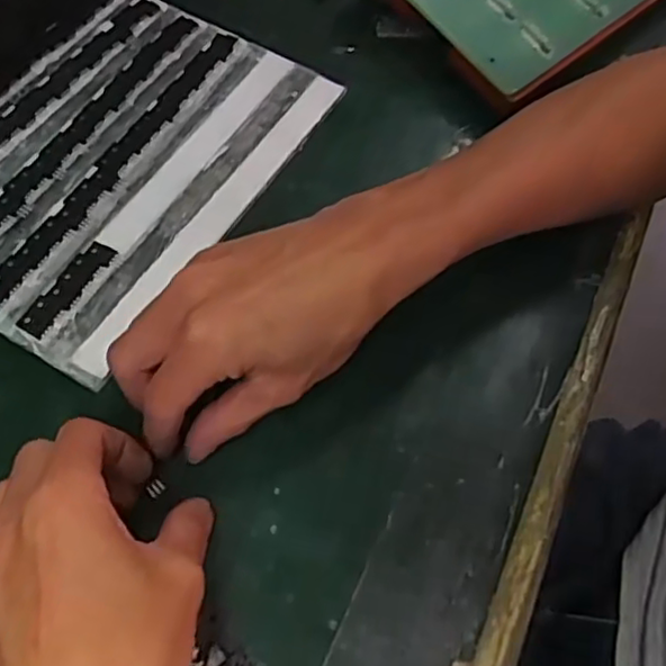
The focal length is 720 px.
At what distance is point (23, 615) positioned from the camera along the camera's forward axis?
231mm

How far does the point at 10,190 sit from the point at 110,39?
130mm

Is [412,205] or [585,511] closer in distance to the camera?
[412,205]

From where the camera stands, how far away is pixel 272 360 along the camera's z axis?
29.2 cm

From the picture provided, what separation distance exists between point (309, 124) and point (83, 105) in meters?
0.138

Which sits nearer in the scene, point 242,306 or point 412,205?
point 242,306

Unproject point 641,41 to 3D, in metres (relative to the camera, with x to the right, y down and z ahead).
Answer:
(0.212, -0.202, 0.494)

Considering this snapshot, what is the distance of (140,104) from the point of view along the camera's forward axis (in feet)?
1.390

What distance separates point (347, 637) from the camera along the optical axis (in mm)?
318

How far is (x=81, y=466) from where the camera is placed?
10.50 inches

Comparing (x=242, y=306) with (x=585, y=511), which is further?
(x=585, y=511)

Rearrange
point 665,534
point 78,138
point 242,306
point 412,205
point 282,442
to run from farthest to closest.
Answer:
point 665,534
point 78,138
point 282,442
point 412,205
point 242,306

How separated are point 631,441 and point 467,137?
26.9 centimetres

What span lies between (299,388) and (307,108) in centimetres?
20.2

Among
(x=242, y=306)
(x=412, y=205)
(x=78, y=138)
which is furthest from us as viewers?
(x=78, y=138)

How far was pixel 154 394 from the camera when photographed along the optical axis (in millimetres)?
301

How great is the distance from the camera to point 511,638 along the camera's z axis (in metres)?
0.328

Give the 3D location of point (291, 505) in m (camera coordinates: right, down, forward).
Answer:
(-0.019, 0.078, 0.337)

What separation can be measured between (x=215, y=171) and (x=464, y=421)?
0.196 m

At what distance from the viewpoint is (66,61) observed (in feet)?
1.424

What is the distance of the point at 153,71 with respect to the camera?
0.435 meters

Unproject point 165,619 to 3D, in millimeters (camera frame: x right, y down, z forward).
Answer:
(-55, 93, 243)

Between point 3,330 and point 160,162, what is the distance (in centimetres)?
13.1
